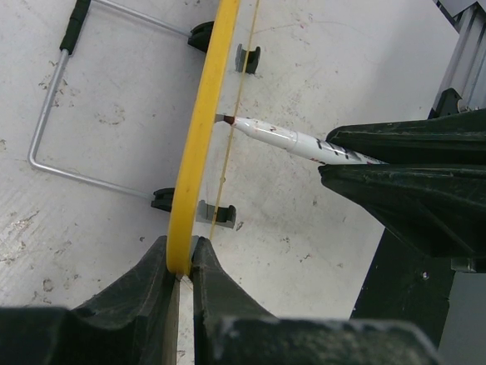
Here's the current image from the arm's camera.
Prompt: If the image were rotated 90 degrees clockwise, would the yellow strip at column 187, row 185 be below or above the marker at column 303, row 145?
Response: above

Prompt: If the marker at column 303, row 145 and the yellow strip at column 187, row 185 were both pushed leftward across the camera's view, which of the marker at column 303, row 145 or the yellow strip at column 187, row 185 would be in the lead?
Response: the yellow strip

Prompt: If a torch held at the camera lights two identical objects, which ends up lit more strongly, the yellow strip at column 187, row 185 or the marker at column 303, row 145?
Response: the yellow strip

